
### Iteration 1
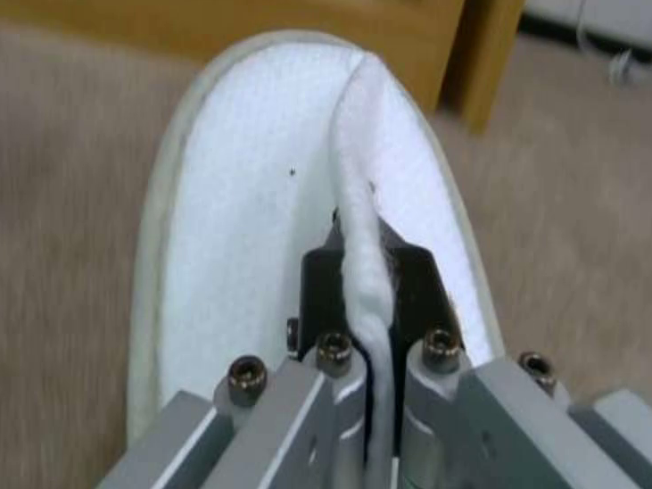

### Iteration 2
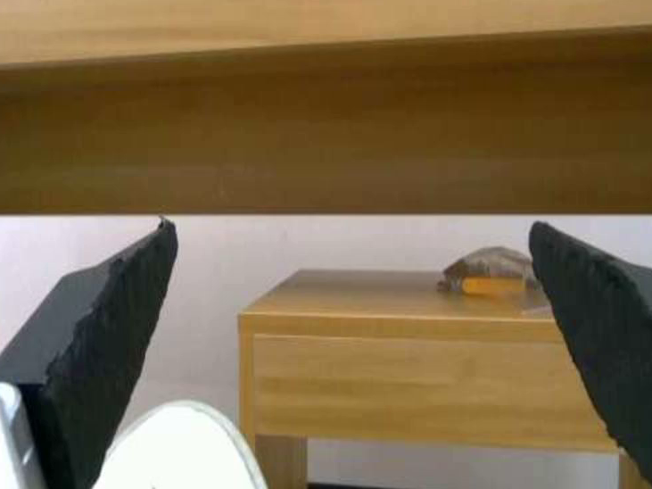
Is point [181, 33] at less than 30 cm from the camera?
no
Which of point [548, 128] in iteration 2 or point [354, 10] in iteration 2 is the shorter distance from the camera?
point [354, 10] in iteration 2
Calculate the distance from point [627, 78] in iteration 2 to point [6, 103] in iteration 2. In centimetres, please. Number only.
104.4
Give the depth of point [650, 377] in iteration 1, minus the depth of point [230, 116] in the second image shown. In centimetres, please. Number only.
-36.5
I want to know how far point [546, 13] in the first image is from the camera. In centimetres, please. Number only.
123.9
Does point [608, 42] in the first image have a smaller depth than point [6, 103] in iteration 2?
no
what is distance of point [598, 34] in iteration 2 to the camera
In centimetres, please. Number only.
37.7
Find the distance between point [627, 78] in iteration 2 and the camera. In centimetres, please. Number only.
65.3
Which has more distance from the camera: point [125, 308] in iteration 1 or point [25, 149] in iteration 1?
point [25, 149] in iteration 1
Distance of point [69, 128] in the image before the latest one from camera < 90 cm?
yes
